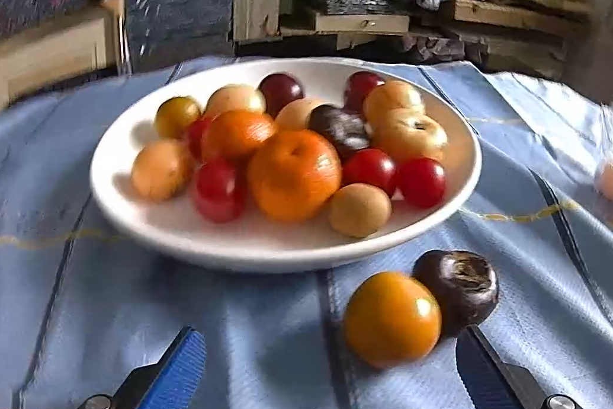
<question>If the photo were rotated 90 degrees clockwise, which would be further left: the orange fruit seen at (295, 172) or the dark purple fruit seen at (459, 279)?</question>
<answer>the dark purple fruit</answer>
<question>If you're looking at the orange fruit seen at (295, 172) in the image and want to look at the dark purple fruit seen at (459, 279) next, which way do you shift your gaze, right or left?</question>
<answer>right</answer>
<question>If this photo were printed and then turned round through a half circle, which side would the dark purple fruit seen at (459, 279) be on, left or right?</question>
<answer>left</answer>
